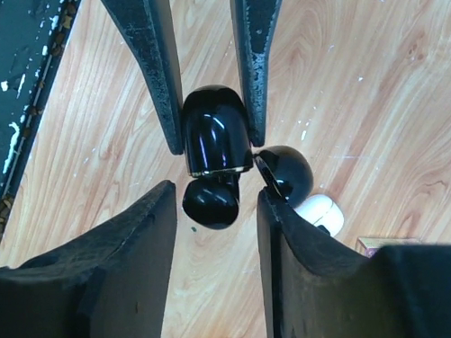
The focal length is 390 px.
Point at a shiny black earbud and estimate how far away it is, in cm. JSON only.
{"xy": [214, 120], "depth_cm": 12.1}
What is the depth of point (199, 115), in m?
0.122
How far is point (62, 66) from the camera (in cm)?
30.2
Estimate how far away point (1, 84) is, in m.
0.299
